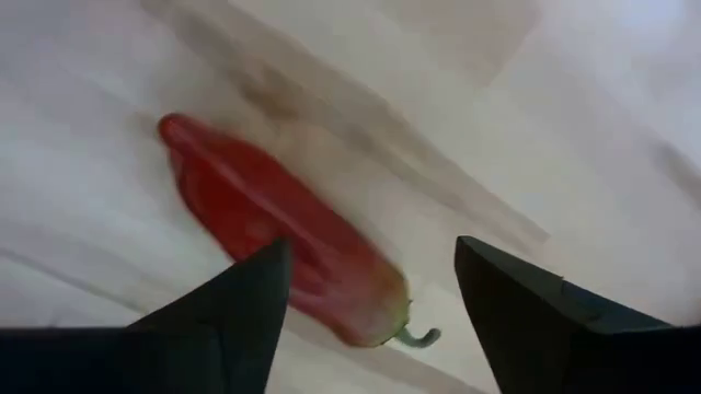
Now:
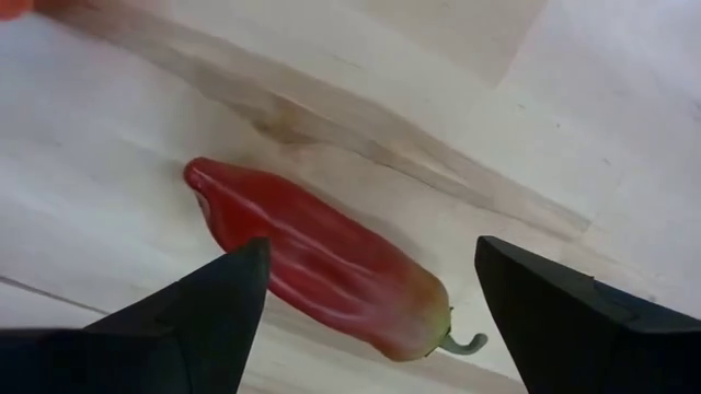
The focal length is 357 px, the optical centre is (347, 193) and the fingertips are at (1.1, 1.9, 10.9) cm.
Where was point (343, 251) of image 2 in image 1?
[313, 229]
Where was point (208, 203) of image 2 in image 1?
[181, 161]
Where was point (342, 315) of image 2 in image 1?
[303, 292]
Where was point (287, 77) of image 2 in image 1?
[284, 47]
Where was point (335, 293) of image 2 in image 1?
[301, 273]
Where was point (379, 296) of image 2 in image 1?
[344, 280]
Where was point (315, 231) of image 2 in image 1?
[288, 205]
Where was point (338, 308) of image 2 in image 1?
[301, 284]
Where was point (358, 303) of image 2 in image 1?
[323, 285]
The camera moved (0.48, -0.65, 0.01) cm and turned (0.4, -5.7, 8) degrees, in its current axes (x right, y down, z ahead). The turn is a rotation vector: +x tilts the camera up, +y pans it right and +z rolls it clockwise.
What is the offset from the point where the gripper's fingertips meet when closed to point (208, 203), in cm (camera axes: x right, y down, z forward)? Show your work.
Match in image 1: (181, 161)
Lens distortion: small
Without the rotation = (181, 161) rotated by (-0.4, 5.7, -8) degrees = (220, 185)
Parallax in y = 185 - 203 = -18 px
Pixels from centre = 185 - 193 = -8 px
Depth = (focal length · move down - pixels from centre · move ahead) / parallax = (357 · (-0.65) - (-8) · 0.01) / (-18) = (-232.05 - (-0.08)) / (-18) = -231.97 / (-18) = 12.9 cm
Right of the camera = (x - centre x) · depth / focal length = (208 - 347) · 12.9 / 357 = -5.0 cm
Down from the camera = (y - centre y) · depth / focal length = (203 - 193) · 12.9 / 357 = 0.4 cm
Offset = (right, down, depth) - fingertips = (-5.0, 0.4, 12.9) - (1.1, 1.9, 10.9) = (-6.1, -1.5, 2.0) cm
Between the fingers? no
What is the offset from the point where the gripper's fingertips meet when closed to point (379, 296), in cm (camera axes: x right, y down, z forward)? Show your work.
Match in image 1: (344, 280)
Lens distortion: small
Without the rotation = (344, 280) rotated by (-0.4, 5.7, -8) degrees = (392, 280)
Parallax in y = 280 - 296 = -16 px
Pixels from centre = 280 - 193 = 87 px
Depth = (focal length · move down - pixels from centre · move ahead) / parallax = (357 · (-0.65) - 87 · 0.01) / (-16) = (-232.05 - 0.87) / (-16) = -232.92 / (-16) = 14.6 cm
Right of the camera = (x - centre x) · depth / focal length = (379 - 347) · 14.6 / 357 = 1.3 cm
Down from the camera = (y - centre y) · depth / focal length = (296 - 193) · 14.6 / 357 = 4.2 cm
Offset = (right, down, depth) - fingertips = (1.3, 4.2, 14.6) - (1.1, 1.9, 10.9) = (0.2, 2.3, 3.7) cm
Between the fingers? no
